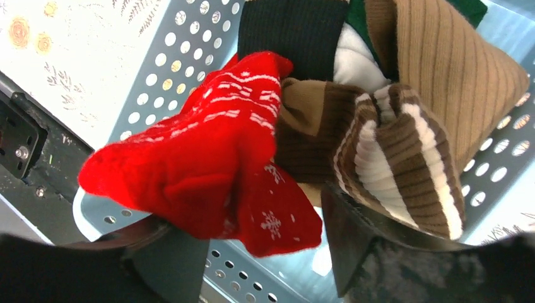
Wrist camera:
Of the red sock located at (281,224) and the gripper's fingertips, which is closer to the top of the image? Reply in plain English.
The gripper's fingertips are nearer the top of the image than the red sock located at (281,224).
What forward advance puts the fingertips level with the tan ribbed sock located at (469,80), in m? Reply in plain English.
In the gripper's forward direction, the gap from the tips to the tan ribbed sock located at (469,80) measures 0.029 metres.
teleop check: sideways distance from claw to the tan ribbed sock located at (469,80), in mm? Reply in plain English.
The lateral move that lines the hand up with the tan ribbed sock located at (469,80) is 97 millimetres right.
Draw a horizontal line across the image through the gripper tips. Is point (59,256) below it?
Yes.
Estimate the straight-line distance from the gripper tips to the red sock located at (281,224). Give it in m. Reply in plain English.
The red sock located at (281,224) sits 0.029 metres from the gripper's fingertips.
